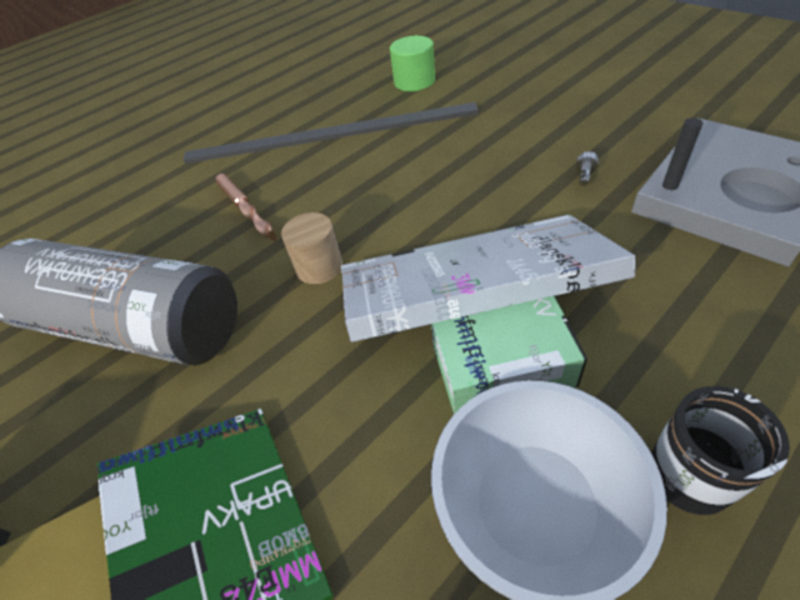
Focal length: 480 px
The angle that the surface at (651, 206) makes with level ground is 90 degrees.
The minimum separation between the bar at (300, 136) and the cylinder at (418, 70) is 4.5cm.
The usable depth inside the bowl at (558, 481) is 2.6cm.
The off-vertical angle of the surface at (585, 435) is 33 degrees.
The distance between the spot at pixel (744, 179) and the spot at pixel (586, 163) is 9.5cm.
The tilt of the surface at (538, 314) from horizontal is 0 degrees.
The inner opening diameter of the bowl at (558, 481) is 7.4cm.
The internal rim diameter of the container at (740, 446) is 2.9cm.
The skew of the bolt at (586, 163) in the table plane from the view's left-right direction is 71 degrees.
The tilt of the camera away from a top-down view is 41 degrees.
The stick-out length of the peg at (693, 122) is 4.2cm.
